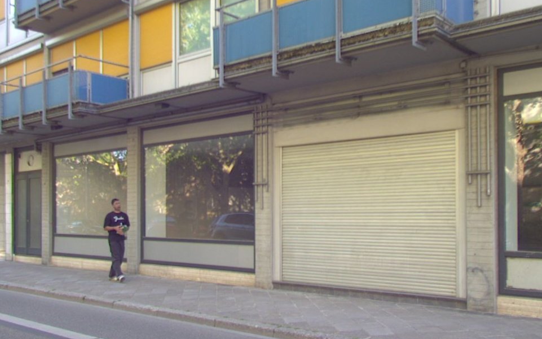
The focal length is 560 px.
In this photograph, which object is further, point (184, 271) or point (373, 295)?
point (184, 271)

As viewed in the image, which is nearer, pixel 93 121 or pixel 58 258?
pixel 93 121

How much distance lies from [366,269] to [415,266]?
86 cm

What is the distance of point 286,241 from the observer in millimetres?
10264

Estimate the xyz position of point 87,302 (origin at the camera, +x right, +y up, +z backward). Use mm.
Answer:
(-3349, -2344, -9989)

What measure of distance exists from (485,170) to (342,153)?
2.43 meters

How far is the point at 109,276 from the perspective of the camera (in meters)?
11.6

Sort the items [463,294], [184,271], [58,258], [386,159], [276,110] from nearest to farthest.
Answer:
[463,294], [386,159], [276,110], [184,271], [58,258]

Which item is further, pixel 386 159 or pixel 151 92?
pixel 151 92

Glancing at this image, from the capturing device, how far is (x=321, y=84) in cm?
984

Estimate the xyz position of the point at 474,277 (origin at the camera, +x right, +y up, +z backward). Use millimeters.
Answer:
(2874, -1491, -8024)

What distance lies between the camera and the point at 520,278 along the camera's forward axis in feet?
25.4

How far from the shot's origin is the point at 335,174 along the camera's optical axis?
966cm

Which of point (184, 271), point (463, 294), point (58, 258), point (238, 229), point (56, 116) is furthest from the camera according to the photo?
point (238, 229)

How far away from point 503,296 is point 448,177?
5.89ft

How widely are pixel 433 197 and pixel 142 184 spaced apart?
23.0 ft

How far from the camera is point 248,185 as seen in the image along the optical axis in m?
22.1

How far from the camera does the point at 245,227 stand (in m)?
21.8

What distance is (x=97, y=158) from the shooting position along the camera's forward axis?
15356 mm

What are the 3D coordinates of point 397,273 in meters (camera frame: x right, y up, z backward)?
(1.99, -1.59, -8.86)

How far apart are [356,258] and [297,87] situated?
3083 mm

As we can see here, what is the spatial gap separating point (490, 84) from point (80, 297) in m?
7.76

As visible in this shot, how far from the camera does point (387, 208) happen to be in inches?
357
